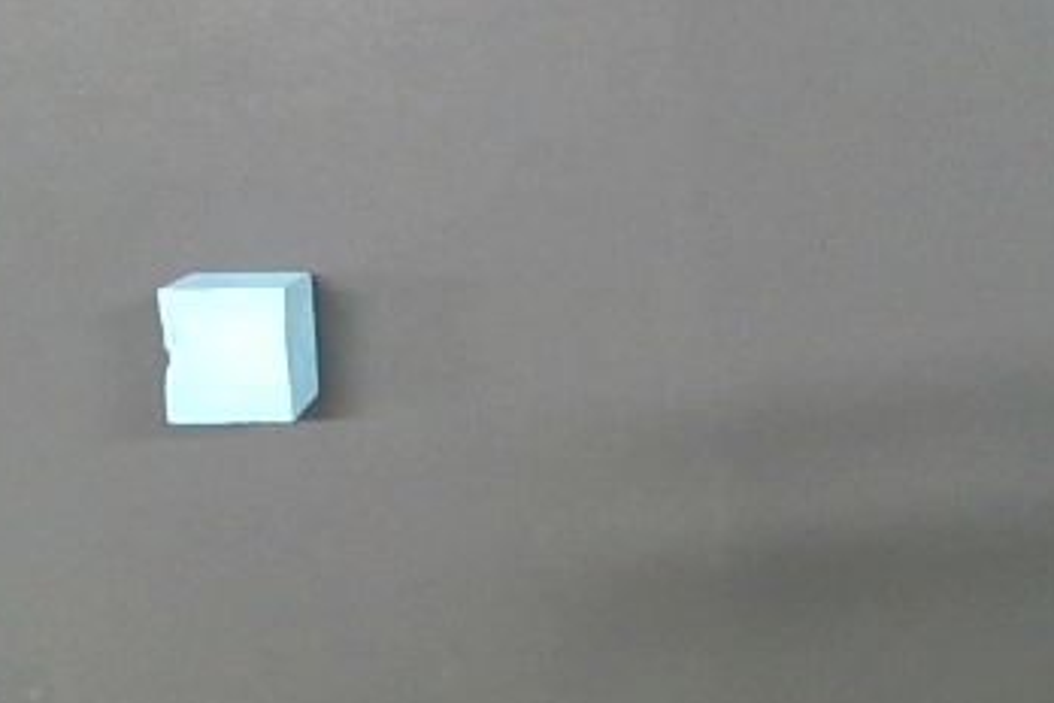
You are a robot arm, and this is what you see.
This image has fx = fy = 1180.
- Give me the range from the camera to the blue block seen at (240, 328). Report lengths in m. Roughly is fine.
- 0.52 m
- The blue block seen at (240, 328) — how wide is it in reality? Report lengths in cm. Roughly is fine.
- 7 cm
